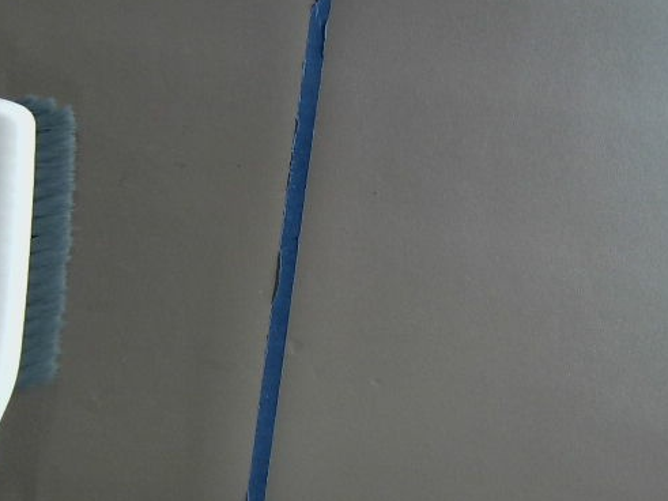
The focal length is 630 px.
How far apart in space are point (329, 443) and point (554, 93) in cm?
22.8

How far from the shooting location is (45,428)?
1.154 feet

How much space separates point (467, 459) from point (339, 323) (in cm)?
10.5

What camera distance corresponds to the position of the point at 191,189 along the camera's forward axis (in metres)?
0.340

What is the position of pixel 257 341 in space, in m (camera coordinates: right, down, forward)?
(-0.042, 0.049, 0.347)

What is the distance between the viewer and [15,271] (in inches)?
12.36

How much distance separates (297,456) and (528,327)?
5.78 inches

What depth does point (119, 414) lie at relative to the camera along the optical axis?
1.151ft

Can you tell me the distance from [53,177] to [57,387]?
114mm

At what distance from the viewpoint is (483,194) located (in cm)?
34.0

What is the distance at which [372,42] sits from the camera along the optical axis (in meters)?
0.333

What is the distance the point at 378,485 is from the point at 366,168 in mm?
176

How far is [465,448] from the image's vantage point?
13.80 inches

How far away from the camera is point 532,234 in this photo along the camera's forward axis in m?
0.341

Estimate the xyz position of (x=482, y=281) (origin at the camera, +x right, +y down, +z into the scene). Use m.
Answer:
(0.082, 0.017, 0.343)

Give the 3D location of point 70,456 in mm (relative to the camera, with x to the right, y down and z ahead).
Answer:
(-145, 113, 353)

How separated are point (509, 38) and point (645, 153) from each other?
0.097 metres

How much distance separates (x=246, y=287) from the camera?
344mm
